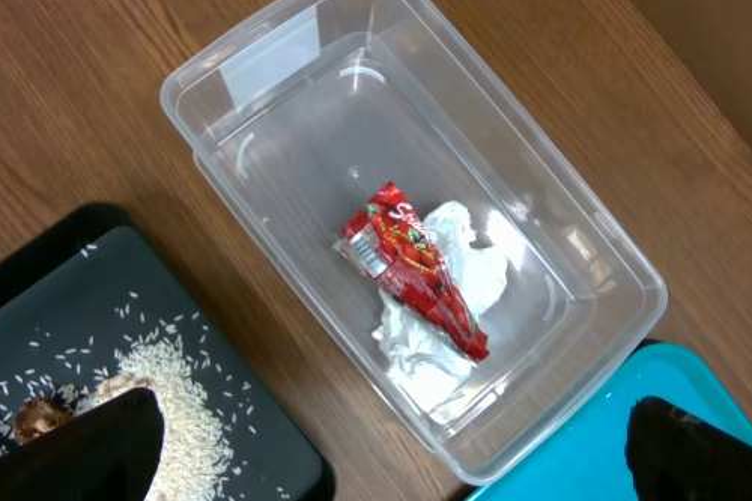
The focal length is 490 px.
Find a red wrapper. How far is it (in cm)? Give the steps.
Pixel: (387, 247)
Edge pixels: (362, 211), (483, 332)
Span in the image = sqrt((483 - 362)**2 + (332 - 211)**2) = 171 px
Actual span ~ 12.2 cm
Distance from the camera = focal length * actual span / span in the image = 490 * 12.2 / 171 = 35.0 cm
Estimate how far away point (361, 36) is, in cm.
41.2
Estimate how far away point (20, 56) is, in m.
0.386
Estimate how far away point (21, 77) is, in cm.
38.4
